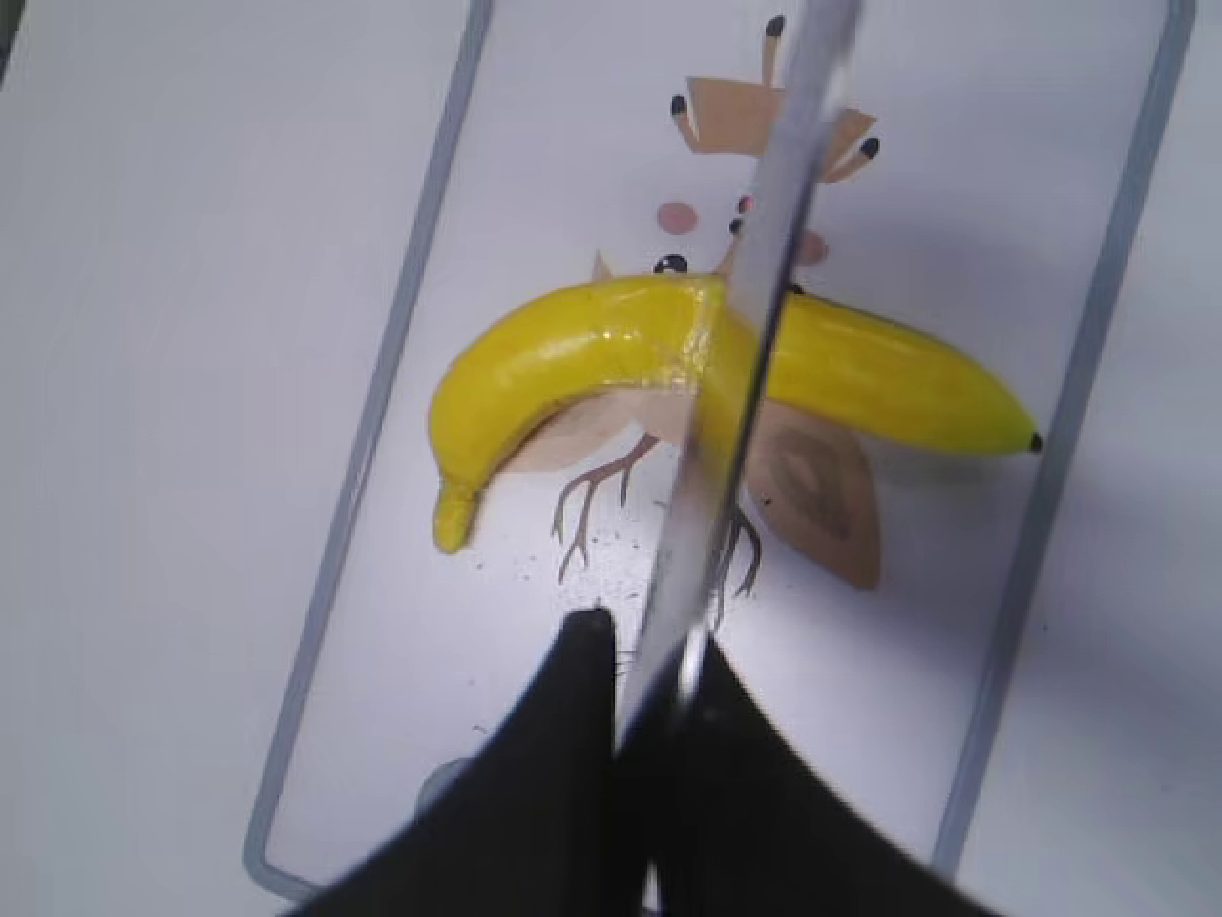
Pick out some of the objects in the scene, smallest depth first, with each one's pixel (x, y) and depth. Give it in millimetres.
yellow banana: [862, 371]; 267 mm
white tray: [995, 211]; 294 mm

